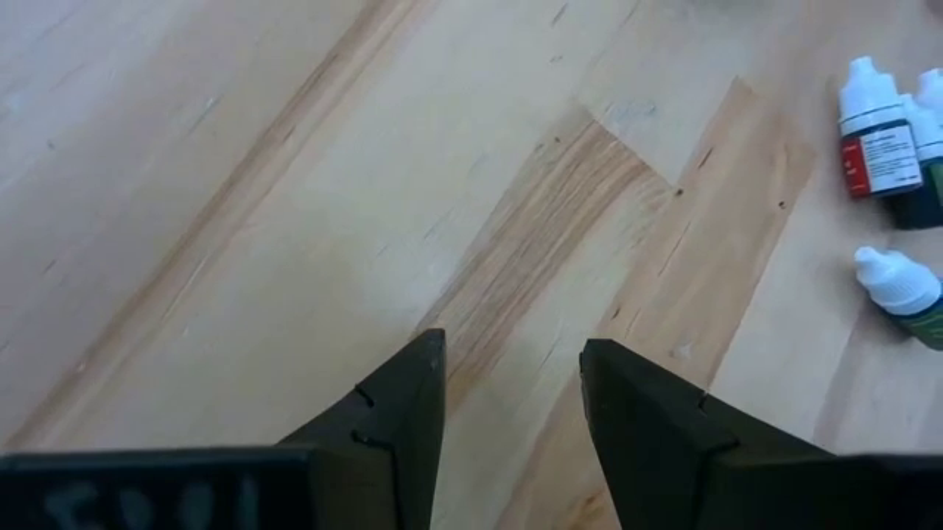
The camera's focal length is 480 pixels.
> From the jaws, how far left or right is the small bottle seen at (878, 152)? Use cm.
Right: 12.4 cm.
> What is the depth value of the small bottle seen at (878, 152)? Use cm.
15.7 cm.
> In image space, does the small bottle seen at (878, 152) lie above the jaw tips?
Yes.
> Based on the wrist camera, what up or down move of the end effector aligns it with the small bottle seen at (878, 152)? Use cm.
Up: 3.9 cm.
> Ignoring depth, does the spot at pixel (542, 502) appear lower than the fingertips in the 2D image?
Yes.
